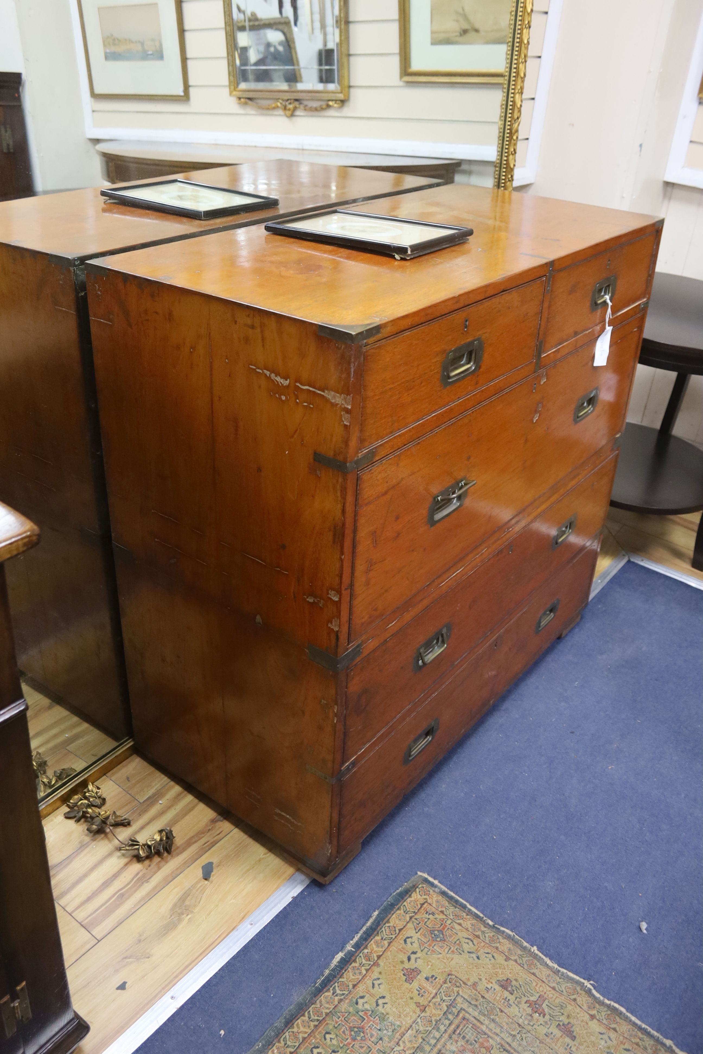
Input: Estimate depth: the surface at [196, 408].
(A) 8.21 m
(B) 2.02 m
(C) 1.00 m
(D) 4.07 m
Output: B
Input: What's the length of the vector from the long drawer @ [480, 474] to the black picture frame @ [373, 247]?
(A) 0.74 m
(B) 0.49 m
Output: B
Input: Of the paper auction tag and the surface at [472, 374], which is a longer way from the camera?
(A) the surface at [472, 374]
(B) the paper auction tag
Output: B
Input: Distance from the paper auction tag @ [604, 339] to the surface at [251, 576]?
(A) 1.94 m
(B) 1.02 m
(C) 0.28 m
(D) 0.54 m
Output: B
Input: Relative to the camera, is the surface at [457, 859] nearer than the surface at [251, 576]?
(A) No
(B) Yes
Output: A
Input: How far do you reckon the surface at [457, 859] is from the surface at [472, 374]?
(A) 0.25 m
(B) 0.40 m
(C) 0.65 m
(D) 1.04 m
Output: D
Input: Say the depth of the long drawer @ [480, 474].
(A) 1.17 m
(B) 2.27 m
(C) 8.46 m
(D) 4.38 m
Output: B
